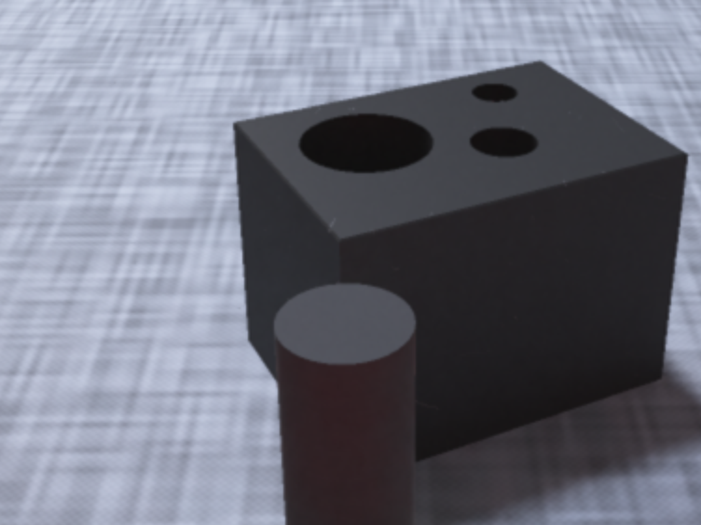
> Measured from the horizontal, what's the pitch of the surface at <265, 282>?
~90°.
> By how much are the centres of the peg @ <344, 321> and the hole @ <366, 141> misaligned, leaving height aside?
~0.097 m.
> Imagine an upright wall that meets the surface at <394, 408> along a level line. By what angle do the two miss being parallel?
~0°.
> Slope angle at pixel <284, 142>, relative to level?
~0°.
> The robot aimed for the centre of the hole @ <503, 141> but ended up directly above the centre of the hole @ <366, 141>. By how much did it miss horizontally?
~0.033 m.
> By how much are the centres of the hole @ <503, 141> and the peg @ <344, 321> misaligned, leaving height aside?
~0.103 m.
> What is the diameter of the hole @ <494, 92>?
~0.012 m.
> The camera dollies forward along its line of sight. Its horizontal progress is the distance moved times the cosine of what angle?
~32°.
